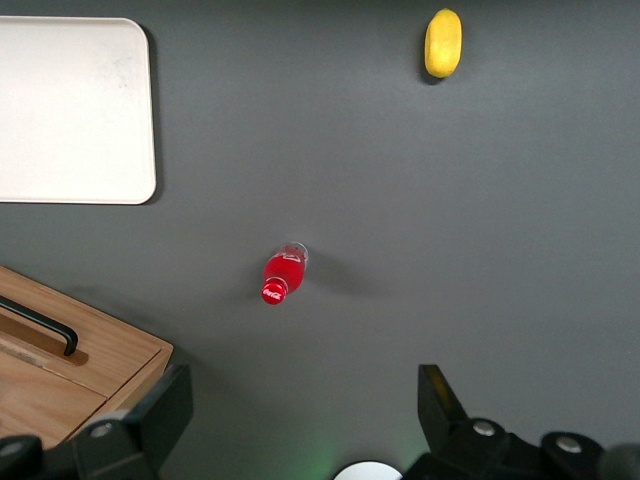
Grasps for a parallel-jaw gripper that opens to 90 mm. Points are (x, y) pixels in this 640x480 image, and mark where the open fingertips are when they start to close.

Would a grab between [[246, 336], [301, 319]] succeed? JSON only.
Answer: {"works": false, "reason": "misses"}

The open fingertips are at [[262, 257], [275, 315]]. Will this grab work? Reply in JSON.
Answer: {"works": true}

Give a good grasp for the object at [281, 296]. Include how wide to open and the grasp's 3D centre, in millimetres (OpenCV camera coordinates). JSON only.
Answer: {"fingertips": [[259, 266], [294, 302]], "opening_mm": 62, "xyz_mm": [-58, 54, 473]}

